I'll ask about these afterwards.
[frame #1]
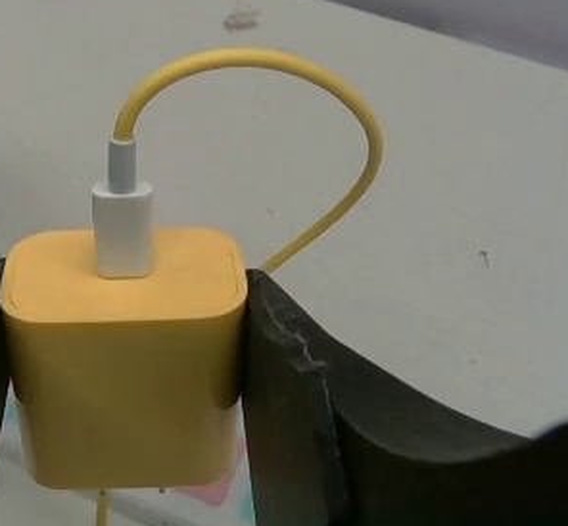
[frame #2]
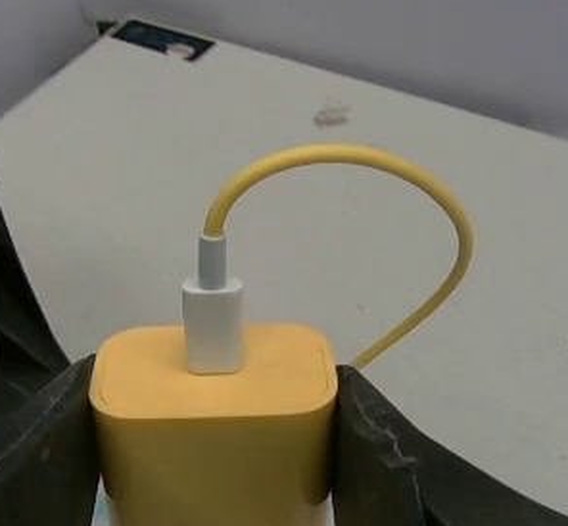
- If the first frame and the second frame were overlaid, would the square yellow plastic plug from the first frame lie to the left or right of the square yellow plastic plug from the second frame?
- left
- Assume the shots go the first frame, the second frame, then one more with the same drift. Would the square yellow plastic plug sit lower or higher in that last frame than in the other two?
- lower
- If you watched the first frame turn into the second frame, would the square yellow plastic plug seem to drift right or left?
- right
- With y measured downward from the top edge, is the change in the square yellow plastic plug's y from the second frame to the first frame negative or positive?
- negative
